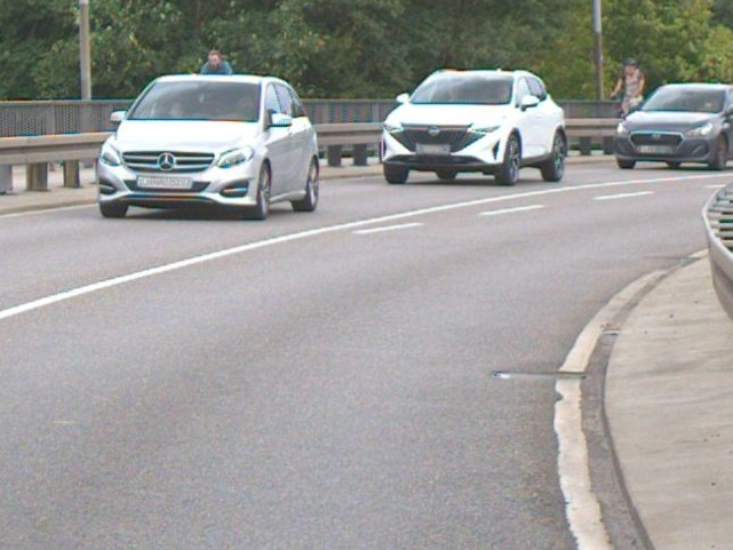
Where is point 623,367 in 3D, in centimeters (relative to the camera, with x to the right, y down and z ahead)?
(141, 50, 2161)

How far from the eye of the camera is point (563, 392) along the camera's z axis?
19545mm

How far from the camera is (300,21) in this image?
78.9 m

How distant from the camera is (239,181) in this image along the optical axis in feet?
136

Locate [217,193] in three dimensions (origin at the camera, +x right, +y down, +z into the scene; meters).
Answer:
(-1.57, -0.85, 41.42)

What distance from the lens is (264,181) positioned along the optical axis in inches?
1635

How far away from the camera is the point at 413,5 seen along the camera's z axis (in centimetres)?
7946

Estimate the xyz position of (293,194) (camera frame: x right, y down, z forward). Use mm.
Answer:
(-778, -852, 41810)

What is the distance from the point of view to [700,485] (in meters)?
14.5

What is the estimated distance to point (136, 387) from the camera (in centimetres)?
1968

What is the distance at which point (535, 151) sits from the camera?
179 feet

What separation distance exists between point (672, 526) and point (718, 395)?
5285mm

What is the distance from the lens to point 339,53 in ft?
253
